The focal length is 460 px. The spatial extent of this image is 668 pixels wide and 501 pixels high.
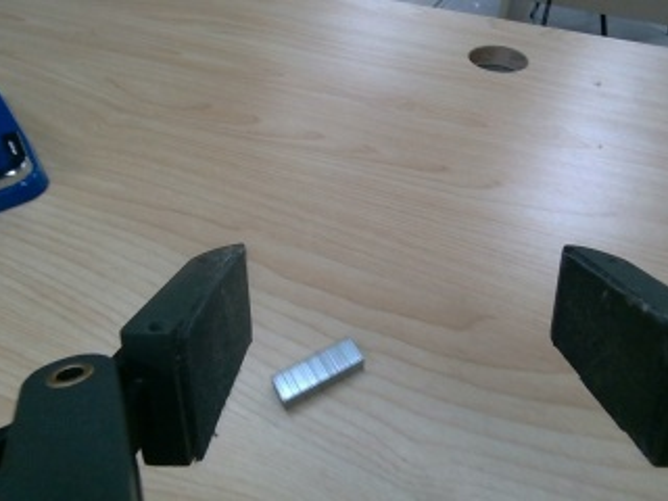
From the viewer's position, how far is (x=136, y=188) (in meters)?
0.274

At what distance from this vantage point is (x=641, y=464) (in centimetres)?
15.7

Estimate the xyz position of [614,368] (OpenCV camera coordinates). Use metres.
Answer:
(0.049, 0.021, 0.076)

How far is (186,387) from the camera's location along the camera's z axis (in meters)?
0.070

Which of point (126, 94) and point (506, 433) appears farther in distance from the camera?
point (126, 94)

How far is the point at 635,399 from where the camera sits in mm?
71

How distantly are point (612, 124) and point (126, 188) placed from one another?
0.318m

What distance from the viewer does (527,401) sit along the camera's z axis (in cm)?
17.5

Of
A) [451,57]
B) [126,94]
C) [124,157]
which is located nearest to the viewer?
[124,157]

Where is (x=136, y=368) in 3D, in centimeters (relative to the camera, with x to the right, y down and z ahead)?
(-2.9, 1.7, 6.9)

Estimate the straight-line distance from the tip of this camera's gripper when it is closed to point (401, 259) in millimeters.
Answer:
117

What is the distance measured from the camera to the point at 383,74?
0.357 meters

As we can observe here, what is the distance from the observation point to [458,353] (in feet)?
0.626

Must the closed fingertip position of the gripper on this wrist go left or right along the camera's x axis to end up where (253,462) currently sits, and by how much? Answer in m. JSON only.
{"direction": "left", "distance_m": 0.046}

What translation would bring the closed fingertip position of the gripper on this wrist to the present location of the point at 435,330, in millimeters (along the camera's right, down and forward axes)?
(28, 29, 88)

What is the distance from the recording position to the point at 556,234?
233 millimetres

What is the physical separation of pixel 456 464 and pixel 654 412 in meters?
0.109

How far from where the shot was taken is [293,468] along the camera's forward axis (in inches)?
6.48

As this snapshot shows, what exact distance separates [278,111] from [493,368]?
0.751 ft

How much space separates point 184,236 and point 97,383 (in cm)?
18.9

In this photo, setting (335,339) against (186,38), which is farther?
(186,38)

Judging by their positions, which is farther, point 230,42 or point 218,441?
point 230,42

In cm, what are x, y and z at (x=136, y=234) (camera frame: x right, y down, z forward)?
(-10.4, -0.8, 24.8)

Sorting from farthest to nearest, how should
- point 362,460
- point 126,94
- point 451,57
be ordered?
point 451,57
point 126,94
point 362,460

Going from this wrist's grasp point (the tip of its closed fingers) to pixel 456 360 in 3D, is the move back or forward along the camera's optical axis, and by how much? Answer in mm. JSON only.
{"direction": "forward", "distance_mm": 78}

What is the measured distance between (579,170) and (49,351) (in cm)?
29.5

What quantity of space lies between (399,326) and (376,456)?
5.7 centimetres
